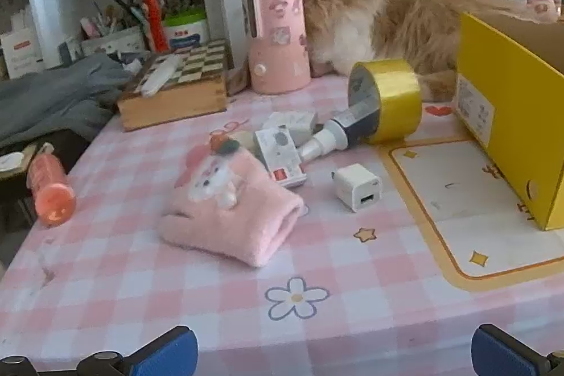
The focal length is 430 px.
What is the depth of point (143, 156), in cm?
44.5
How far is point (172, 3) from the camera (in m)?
0.764
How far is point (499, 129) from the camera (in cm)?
35.3
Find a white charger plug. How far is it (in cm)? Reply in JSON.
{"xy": [358, 187], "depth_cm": 32.3}
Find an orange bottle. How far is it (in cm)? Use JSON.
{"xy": [49, 189], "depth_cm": 32.8}
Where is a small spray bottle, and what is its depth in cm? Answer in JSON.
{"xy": [334, 135], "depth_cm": 39.9}
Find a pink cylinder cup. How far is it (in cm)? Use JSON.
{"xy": [276, 33], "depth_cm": 51.2}
